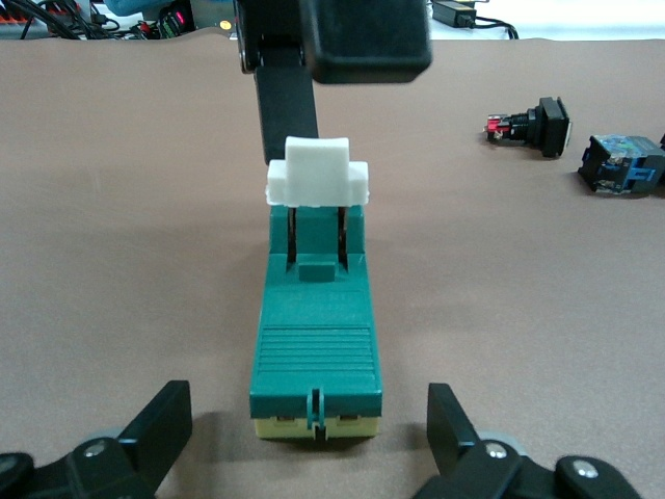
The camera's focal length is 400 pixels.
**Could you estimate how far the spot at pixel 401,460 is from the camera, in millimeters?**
140

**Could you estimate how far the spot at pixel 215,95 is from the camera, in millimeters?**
433

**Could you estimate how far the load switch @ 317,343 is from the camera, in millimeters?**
141

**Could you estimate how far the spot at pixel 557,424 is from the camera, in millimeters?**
152

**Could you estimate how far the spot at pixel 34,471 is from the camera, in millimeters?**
103

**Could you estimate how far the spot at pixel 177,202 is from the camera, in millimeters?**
268

